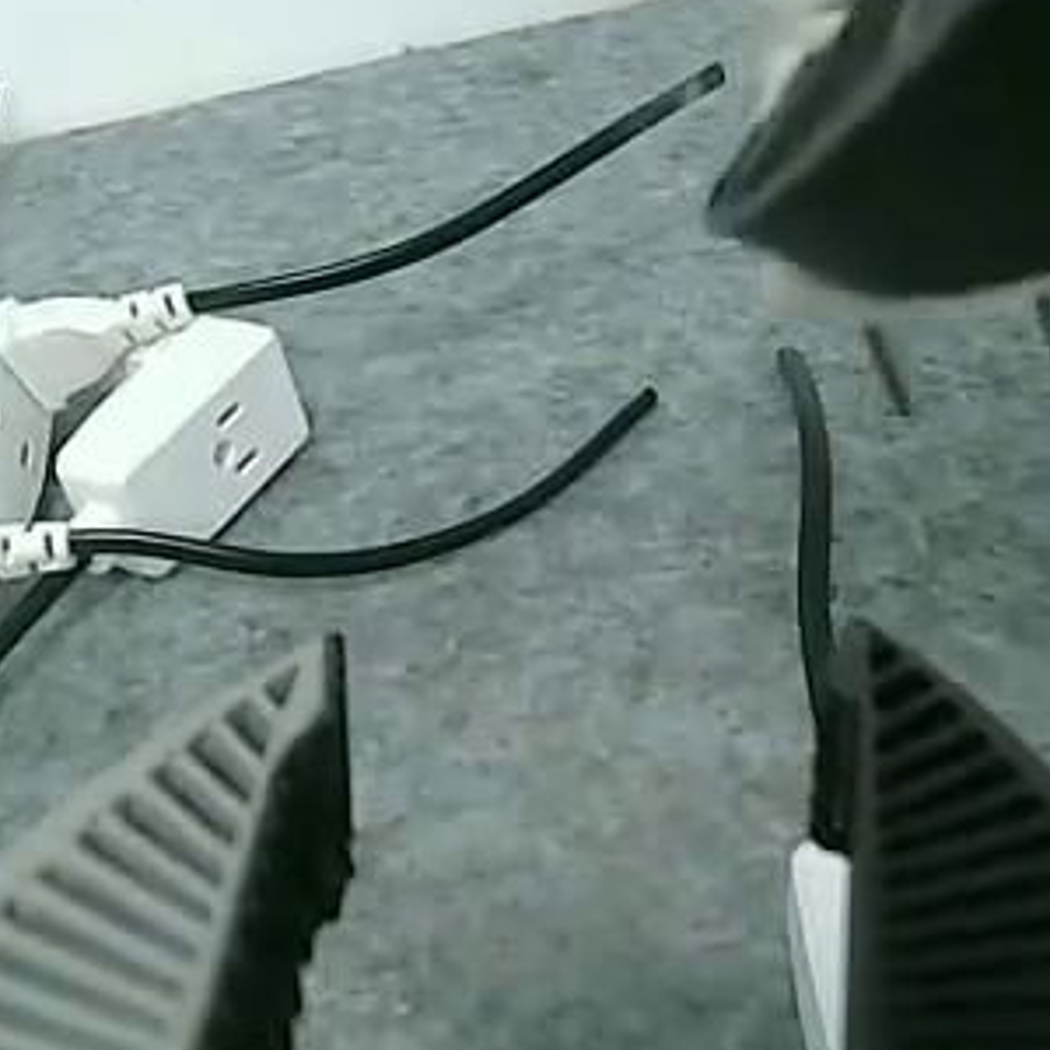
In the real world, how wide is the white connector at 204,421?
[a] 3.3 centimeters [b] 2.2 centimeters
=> [a]
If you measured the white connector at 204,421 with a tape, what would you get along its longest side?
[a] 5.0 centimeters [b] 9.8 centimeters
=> [a]
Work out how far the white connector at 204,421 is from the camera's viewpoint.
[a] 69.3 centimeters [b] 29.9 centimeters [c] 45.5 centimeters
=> [b]
